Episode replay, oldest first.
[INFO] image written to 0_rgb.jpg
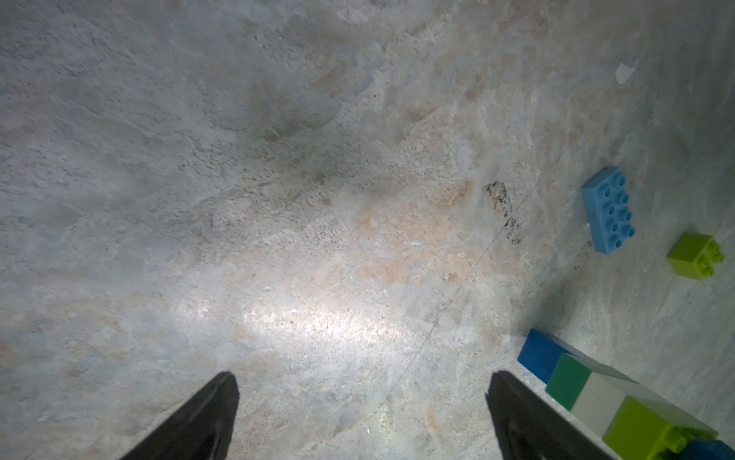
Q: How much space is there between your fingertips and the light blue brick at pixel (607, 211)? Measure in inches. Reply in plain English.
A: The separation between the fingertips and the light blue brick at pixel (607, 211) measures 9.7 inches.
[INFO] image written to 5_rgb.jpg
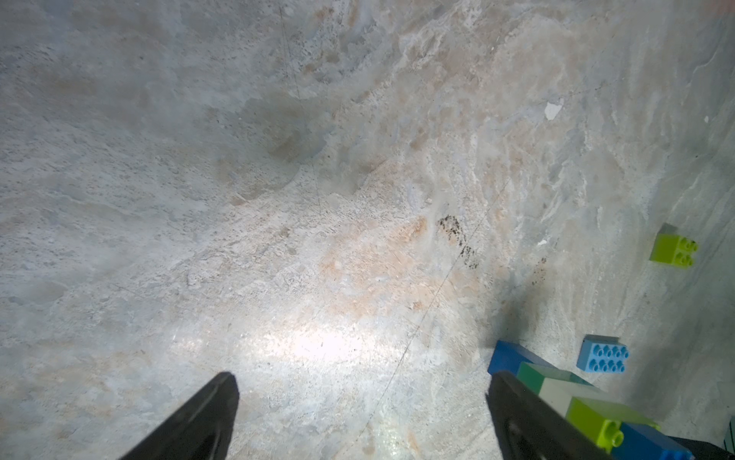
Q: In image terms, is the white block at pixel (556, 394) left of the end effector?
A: no
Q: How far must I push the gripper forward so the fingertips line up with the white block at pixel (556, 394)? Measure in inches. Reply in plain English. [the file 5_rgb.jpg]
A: The forward offset of the white block at pixel (556, 394) from the gripper's fingertips along the gripper's axis is 2.1 inches.
